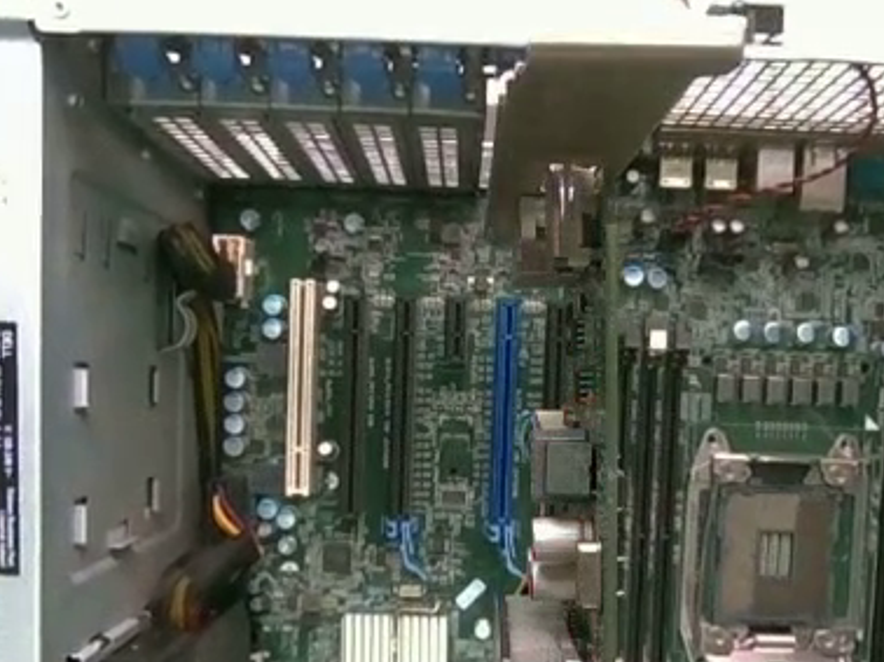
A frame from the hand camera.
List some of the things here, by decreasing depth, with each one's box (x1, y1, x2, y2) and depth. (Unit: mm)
- CPU socket: [678, 430, 861, 662]; 385 mm
- black RAM slot: [388, 299, 416, 517]; 374 mm
- black RAM slot: [540, 302, 573, 409]; 373 mm
- blue expansion slot: [486, 297, 522, 545]; 368 mm
- black RAM slot: [339, 295, 370, 519]; 368 mm
- black RAM slot: [444, 297, 468, 363]; 368 mm
- white expansion slot: [285, 278, 320, 498]; 361 mm

